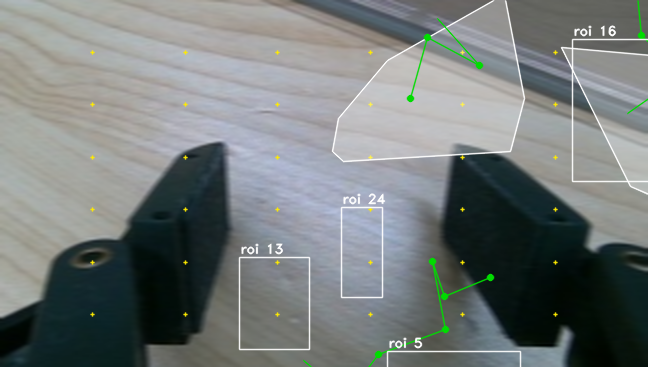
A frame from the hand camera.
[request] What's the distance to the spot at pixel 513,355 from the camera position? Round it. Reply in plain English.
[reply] Its depth is about 10 cm.
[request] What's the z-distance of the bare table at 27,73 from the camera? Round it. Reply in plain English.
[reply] Its depth is about 13 cm.
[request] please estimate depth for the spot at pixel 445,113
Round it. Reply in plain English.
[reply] 13 cm, roughly.
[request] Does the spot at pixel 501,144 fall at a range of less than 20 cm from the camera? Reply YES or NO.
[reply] YES
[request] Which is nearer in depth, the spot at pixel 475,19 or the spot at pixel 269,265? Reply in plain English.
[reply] The nearer one is the spot at pixel 269,265.
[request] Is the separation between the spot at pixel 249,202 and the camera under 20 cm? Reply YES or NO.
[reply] YES
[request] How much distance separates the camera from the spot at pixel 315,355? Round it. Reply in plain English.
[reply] Its depth is about 9 cm.
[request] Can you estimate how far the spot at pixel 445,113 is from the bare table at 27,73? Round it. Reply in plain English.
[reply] I'd say 12 cm.
